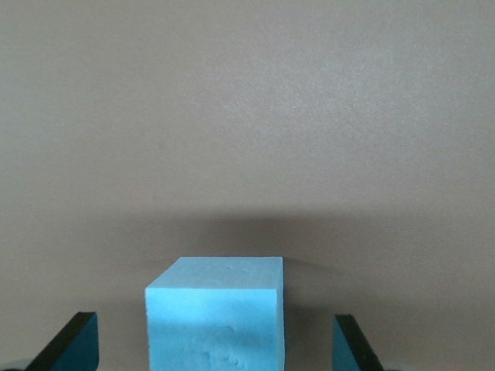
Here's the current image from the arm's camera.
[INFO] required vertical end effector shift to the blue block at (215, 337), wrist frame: down by 4 mm
